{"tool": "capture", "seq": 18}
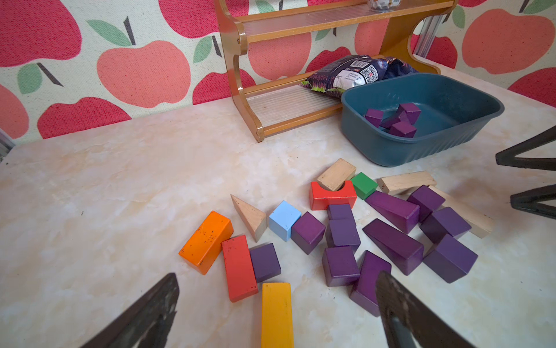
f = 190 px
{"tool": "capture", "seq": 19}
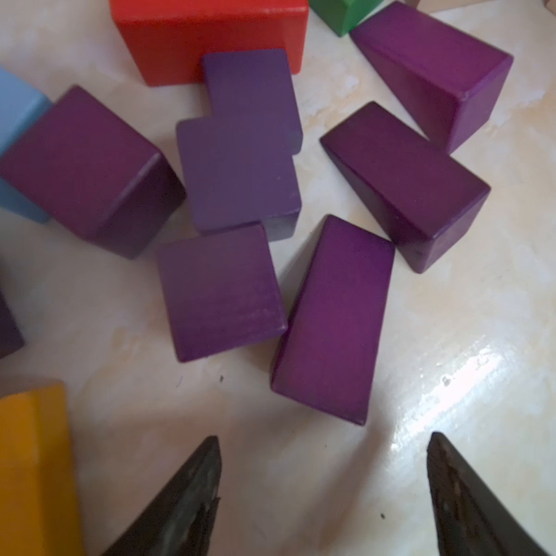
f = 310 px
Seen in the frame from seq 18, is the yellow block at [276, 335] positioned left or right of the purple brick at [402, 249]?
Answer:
left
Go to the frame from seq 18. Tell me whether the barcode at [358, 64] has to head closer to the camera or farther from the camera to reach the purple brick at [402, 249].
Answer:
closer
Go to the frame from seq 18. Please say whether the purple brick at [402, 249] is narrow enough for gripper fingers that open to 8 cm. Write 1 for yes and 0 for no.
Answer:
1
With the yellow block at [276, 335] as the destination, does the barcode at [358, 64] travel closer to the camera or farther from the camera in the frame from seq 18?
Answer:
closer
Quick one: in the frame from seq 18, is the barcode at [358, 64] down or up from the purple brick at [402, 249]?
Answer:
up
